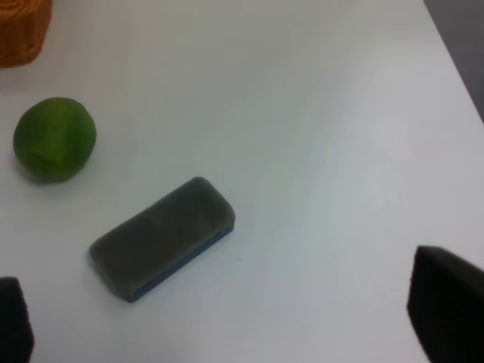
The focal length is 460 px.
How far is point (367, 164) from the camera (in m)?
0.395
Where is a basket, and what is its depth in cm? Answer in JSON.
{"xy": [23, 30], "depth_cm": 41.8}
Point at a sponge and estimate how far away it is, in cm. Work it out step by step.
Position in the image: (162, 237)
Edge pixels: (103, 280), (220, 194)
Apparent size = √((220 − 103)² + (280 − 194)²) = 145 px
True size ≈ 10.4 cm
Depth = focal length × true size / apparent size = 460 × 10.4 / 145 = 33.0 cm
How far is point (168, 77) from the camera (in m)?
0.449
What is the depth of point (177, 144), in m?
0.399
